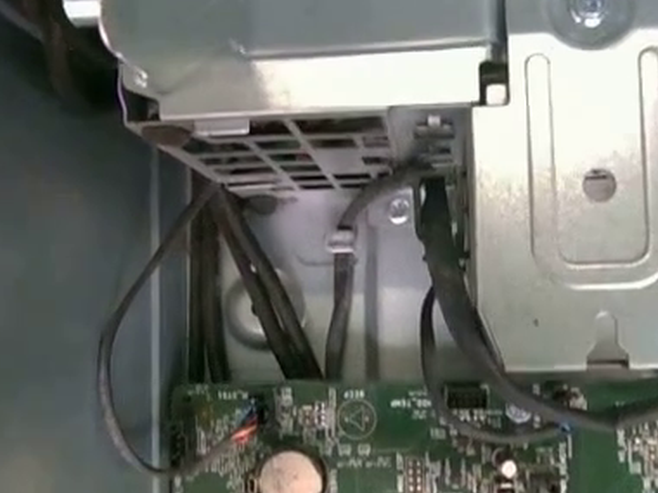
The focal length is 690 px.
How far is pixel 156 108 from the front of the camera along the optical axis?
0.15m

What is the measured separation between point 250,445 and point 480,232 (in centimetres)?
12.0

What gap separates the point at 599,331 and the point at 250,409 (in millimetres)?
110

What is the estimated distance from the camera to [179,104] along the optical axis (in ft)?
0.48

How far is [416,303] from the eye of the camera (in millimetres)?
227

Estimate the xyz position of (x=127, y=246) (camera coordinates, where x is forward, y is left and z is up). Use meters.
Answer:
(0.204, 0.058, 0.000)

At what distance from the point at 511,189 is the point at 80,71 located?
3.94 inches

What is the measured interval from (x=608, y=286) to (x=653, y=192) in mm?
20

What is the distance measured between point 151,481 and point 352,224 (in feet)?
0.34

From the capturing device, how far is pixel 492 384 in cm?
15.1

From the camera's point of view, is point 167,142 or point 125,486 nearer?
point 167,142

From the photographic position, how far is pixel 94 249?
186 millimetres

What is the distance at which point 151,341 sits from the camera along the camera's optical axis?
21.6cm

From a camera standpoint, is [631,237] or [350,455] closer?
[631,237]

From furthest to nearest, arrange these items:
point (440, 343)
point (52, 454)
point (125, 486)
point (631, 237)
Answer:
1. point (440, 343)
2. point (125, 486)
3. point (52, 454)
4. point (631, 237)

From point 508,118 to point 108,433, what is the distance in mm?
132

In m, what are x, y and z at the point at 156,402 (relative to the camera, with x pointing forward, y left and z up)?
(0.216, 0.053, -0.049)

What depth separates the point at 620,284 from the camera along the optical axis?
0.13 meters

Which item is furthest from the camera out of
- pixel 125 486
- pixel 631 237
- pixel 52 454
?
pixel 125 486

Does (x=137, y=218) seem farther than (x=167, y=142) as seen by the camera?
Yes

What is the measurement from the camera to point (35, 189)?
0.16 m

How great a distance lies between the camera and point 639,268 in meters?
0.13

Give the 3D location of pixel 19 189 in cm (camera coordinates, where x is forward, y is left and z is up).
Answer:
(15.4, 6.7, 1.2)
